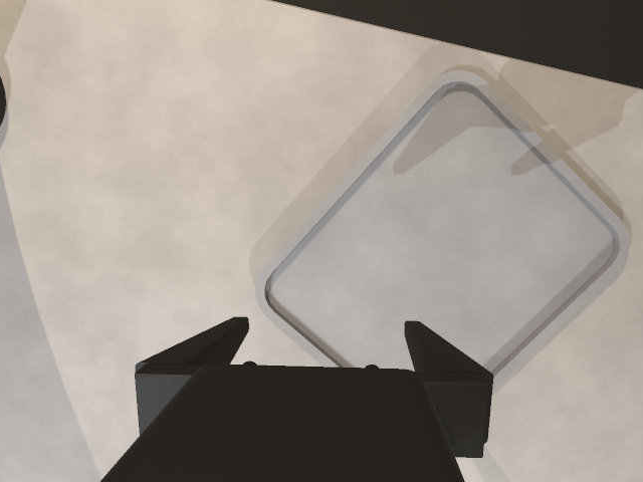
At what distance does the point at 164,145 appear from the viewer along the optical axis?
0.909ft

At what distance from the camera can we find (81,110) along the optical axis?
278mm

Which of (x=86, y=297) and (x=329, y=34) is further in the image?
(x=86, y=297)

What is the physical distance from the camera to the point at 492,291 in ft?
0.892

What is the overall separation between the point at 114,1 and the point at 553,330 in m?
0.445

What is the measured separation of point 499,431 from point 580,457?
3.27 inches

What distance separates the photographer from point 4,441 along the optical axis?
1.077 feet

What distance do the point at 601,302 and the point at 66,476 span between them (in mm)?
522

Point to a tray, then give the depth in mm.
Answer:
(445,240), 269 mm

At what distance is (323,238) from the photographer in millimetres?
276

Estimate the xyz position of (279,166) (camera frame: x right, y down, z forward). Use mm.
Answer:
(-33, -62, 273)

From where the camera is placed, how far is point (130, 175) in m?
0.283

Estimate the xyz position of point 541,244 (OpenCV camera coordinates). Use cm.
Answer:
(18.7, 0.3, 26.3)

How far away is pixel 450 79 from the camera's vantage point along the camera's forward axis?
0.244m

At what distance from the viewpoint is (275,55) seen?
0.261 m

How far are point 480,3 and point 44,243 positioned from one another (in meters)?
1.024
